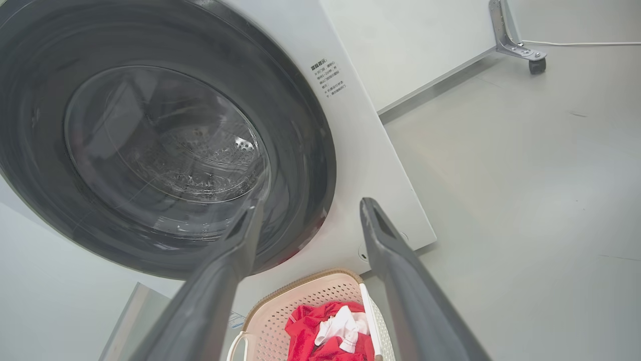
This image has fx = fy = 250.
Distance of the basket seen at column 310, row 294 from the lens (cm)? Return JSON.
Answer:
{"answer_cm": 53.0}
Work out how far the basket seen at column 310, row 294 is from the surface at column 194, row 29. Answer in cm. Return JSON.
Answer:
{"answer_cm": 48.6}
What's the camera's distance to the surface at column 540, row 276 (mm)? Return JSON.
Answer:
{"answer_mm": 432}
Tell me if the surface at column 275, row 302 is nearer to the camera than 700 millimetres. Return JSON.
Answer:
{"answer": true}
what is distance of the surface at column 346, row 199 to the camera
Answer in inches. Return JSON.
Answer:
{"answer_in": 18.0}
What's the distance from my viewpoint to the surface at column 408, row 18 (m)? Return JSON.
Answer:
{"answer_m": 0.803}
